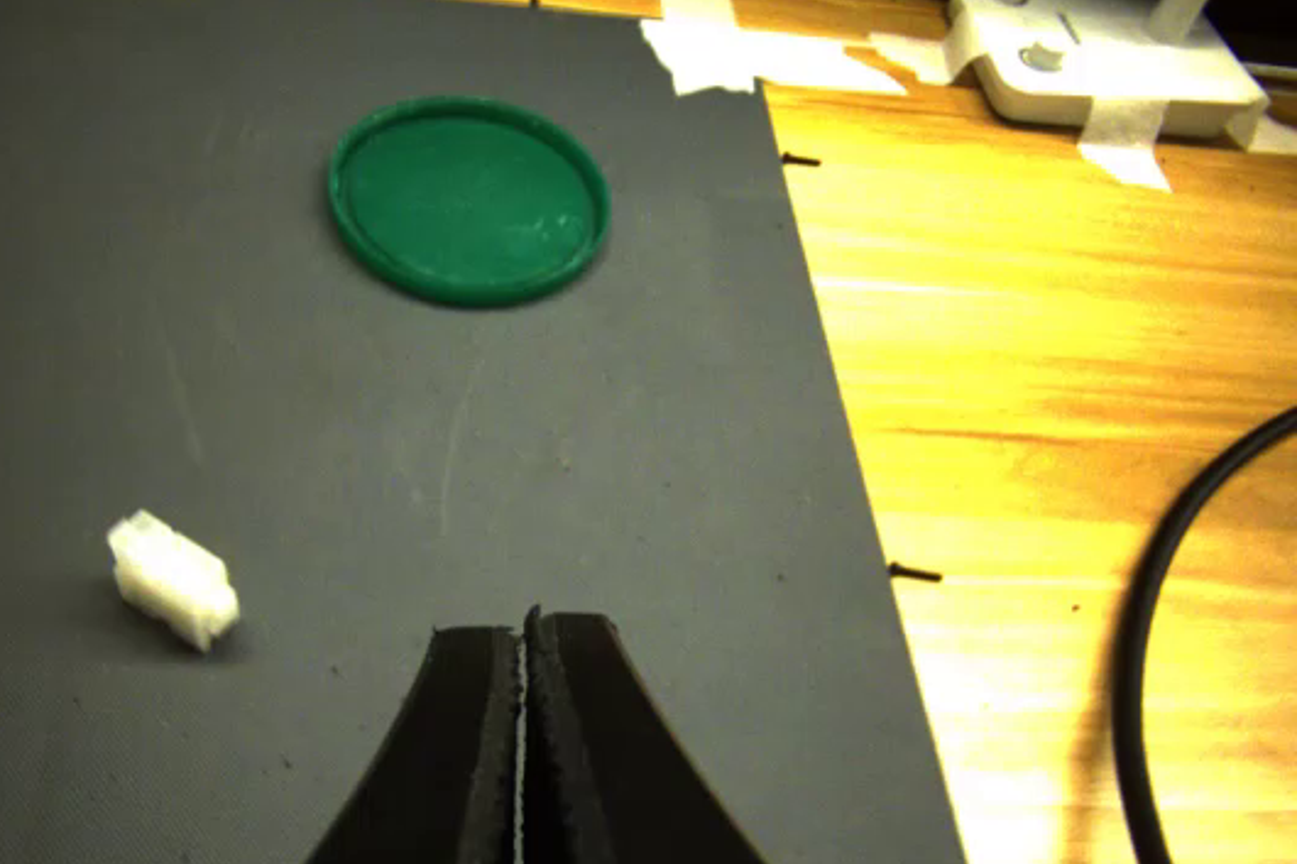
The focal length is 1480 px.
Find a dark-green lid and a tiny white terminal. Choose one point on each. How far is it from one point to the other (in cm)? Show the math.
Dark-green lid: at (468, 199), depth ≈ 42.1 cm
Tiny white terminal: at (170, 583), depth ≈ 30.4 cm
Gap in the image plane ≈ 11.8 cm
Depth gap = 42.1 - 30.4 = 11.7 cm
Distance = √(gap in the image plane² + depth gap²) = √(11.8² + 11.7²) = 16.6 cm
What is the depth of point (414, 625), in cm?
33.3
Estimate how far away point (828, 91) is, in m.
0.464
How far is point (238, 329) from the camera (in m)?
0.388
